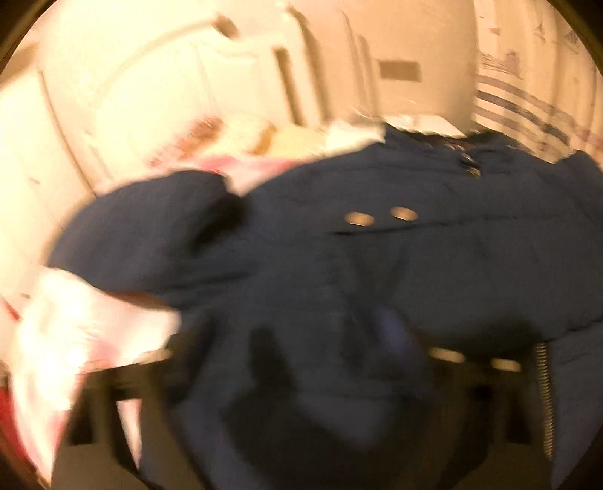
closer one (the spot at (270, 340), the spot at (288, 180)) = spot at (270, 340)
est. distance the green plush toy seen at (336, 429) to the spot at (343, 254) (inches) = Not in this picture.
